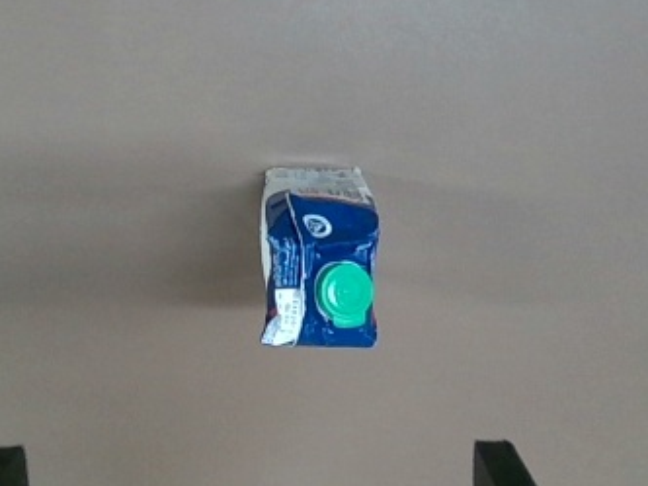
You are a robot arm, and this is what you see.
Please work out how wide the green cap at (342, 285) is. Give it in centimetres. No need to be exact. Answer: 3 cm.
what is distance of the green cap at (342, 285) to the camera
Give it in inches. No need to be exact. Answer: 16 in.
